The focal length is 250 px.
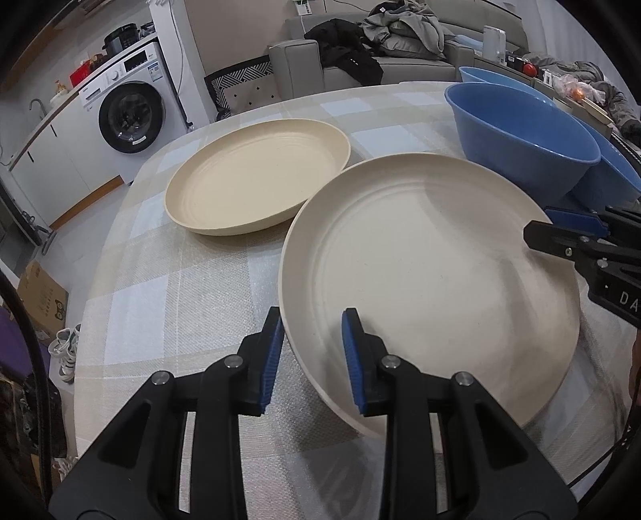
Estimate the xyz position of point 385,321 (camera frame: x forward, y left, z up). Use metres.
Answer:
(0.154, -0.049, -0.048)

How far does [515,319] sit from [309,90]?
6.010 feet

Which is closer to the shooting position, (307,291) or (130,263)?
(307,291)

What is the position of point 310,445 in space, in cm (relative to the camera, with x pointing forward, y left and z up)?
(12.3, 0.1, -12.7)

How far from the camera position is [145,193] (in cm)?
36.9

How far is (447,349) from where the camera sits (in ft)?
0.449

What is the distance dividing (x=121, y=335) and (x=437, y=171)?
1.179ft

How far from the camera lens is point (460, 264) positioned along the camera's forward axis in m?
0.172

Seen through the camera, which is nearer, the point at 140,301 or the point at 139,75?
the point at 140,301

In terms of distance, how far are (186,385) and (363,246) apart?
0.155m

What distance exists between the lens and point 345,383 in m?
0.122

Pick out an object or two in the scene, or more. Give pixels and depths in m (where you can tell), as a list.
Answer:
- wide cream plate (433,272): 0.172 m
- cardboard box (40,296)

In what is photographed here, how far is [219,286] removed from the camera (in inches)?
8.43

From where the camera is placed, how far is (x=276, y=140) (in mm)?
369

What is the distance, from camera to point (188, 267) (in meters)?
0.236

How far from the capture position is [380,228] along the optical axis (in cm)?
19.7

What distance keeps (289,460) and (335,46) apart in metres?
2.033

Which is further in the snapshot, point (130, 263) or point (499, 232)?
point (130, 263)
